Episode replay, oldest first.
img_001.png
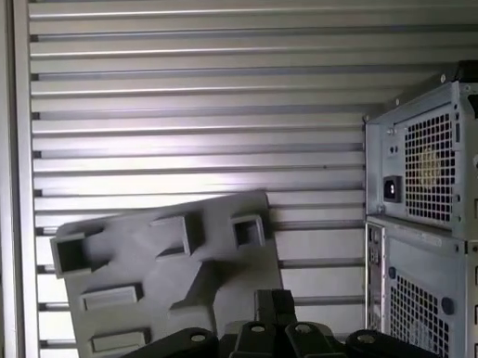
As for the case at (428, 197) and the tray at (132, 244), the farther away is the tray.
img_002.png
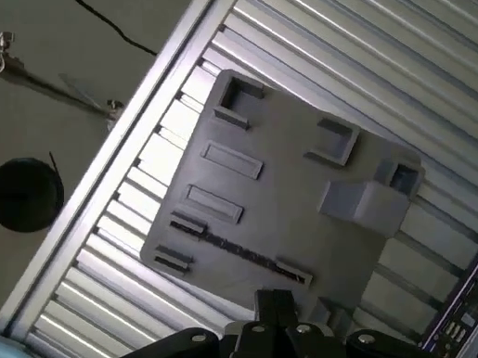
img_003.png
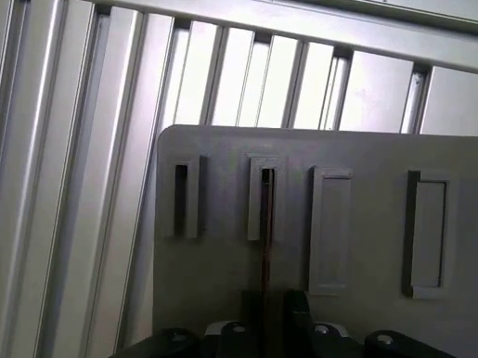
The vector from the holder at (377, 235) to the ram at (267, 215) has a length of 5.3cm.
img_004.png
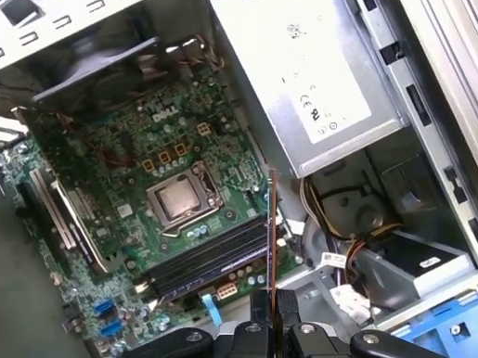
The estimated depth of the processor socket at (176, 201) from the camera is 37.3cm.
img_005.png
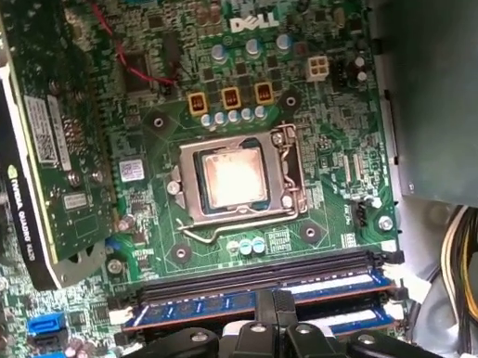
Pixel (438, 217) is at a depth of 21.7cm.
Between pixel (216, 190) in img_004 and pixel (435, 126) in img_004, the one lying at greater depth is pixel (216, 190) in img_004.
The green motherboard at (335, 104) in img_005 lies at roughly 20.6cm from the camera.
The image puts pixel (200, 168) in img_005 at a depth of 20.5cm.
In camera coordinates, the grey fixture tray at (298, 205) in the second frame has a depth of 35.5cm.
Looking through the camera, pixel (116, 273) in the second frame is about 36.3cm away.
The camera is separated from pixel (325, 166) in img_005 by 20.8cm.
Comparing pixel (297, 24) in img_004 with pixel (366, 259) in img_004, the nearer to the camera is pixel (297, 24) in img_004.
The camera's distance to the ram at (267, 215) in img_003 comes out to 16.3cm.
